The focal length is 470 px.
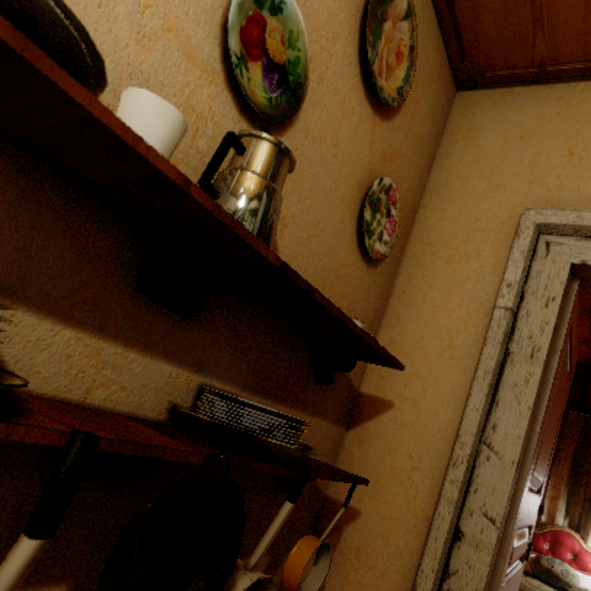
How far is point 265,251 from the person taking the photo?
2.91ft

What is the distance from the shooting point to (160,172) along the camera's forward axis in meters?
0.70

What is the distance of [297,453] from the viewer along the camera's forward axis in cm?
104

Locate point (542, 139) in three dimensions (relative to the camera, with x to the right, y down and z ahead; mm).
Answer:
(1018, -627, 1933)

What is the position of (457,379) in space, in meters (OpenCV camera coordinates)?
(0.62, 0.32, 1.70)

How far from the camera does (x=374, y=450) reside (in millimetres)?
1756

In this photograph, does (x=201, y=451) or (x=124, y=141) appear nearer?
(x=124, y=141)

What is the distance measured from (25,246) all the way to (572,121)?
1987mm

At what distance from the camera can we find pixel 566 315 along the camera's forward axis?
1.70 m

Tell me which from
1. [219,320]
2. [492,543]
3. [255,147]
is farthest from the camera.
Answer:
[492,543]

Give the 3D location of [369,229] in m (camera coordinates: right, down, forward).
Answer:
(0.28, -0.23, 1.75)

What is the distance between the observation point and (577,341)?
88.8 inches

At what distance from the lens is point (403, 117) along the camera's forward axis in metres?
1.87

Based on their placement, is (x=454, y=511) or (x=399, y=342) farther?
(x=399, y=342)

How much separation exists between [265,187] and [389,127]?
38.6 inches

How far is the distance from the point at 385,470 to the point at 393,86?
54.9 inches

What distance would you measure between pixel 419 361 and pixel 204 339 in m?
0.98

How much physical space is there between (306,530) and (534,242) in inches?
56.0

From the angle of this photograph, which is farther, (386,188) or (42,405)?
(386,188)

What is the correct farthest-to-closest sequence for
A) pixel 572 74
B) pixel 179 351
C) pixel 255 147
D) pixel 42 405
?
pixel 572 74 → pixel 179 351 → pixel 255 147 → pixel 42 405

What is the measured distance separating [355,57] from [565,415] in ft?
16.5

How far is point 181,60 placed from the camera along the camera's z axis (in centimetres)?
104

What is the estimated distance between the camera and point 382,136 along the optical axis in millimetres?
1752
